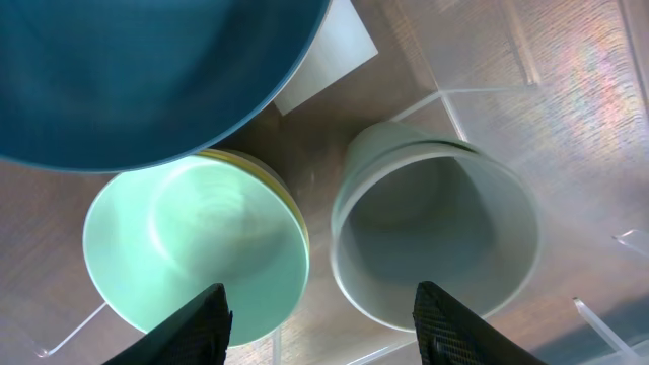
To tow the blue bowl at pixel (138, 77) further from the centre of the photo, which side of it should the rope be tied to, left or right?
A) right
B) left

B

To reach the blue bowl at pixel (138, 77) from the image centre, should the gripper move away from or towards the image's left edge?
A) away from
B) towards

B

